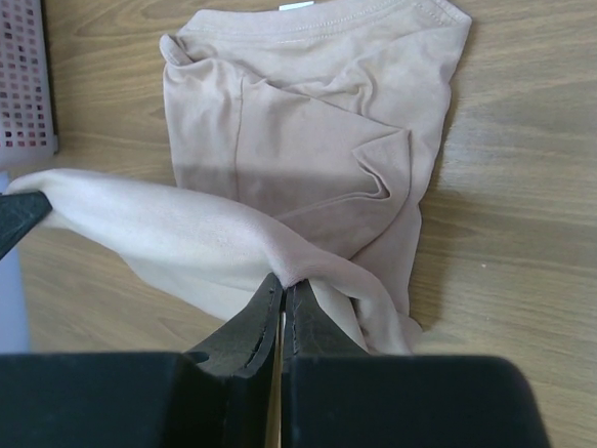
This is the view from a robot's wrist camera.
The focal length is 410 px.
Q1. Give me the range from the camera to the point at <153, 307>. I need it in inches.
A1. ~18.3 inches

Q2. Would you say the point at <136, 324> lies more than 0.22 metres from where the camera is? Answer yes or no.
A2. Yes

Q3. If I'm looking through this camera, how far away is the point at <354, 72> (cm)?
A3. ~27.6 centimetres

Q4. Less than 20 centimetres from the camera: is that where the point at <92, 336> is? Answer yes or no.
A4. No

